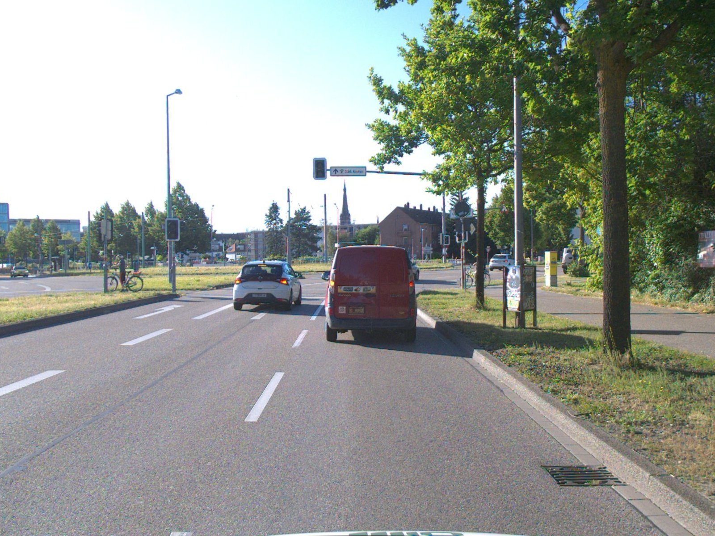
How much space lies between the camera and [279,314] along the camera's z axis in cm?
2029

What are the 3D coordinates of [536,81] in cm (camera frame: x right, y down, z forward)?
(265, -262, 1061)

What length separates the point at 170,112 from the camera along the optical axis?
37.9 metres

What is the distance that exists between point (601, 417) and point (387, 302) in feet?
22.3

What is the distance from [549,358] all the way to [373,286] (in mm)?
3890

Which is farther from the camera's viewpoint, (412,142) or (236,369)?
(412,142)

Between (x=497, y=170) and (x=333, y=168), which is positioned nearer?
(x=497, y=170)

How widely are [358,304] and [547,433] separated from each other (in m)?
6.72

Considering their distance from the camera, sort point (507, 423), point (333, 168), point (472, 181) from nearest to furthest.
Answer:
point (507, 423), point (472, 181), point (333, 168)

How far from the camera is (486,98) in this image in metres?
16.4

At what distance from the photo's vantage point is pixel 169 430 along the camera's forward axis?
658cm

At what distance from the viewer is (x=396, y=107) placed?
59.2 feet

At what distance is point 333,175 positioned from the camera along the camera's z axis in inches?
1374

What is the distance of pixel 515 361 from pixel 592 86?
386 centimetres

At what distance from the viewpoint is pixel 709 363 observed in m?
9.17

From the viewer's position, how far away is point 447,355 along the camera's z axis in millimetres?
11998

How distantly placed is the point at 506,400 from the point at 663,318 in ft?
27.7

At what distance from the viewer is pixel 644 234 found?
20.8 meters

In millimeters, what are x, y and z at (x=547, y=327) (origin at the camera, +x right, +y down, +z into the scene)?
(3858, 1147, 14604)

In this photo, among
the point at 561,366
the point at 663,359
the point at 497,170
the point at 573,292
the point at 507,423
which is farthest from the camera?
the point at 573,292

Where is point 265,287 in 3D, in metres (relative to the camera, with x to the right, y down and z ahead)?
(-2.67, 0.54, 21.02)

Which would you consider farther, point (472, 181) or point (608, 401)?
point (472, 181)

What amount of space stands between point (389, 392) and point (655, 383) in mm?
2975
